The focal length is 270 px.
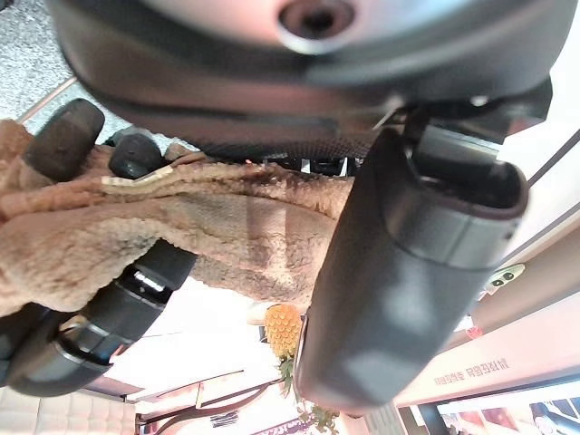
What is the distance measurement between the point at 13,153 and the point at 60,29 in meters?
0.097

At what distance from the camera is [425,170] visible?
0.056 m

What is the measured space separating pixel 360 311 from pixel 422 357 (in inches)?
0.77

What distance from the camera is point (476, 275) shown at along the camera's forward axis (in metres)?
0.054

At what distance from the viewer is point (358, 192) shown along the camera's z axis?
0.065 metres

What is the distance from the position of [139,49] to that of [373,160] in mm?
48

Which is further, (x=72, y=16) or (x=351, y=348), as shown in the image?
(x=351, y=348)

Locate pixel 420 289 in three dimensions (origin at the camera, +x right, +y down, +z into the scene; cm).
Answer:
(2.4, 1.2, 5.6)

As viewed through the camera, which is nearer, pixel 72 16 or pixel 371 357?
pixel 72 16

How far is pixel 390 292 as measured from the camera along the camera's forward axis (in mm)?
58

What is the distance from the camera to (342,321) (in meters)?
0.069

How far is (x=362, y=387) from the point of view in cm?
7.7

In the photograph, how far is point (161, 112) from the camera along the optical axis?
0.188 ft

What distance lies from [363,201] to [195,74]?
0.136ft

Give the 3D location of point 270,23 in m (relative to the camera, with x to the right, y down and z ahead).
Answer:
(-0.005, -0.032, 0.042)

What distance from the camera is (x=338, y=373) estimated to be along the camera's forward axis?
0.077m

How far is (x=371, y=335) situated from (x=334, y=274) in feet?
0.055

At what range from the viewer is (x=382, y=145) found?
60 millimetres

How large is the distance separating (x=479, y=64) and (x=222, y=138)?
54mm

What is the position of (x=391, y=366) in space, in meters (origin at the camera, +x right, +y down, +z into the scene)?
(0.022, 0.035, 0.069)

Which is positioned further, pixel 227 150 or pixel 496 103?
pixel 227 150
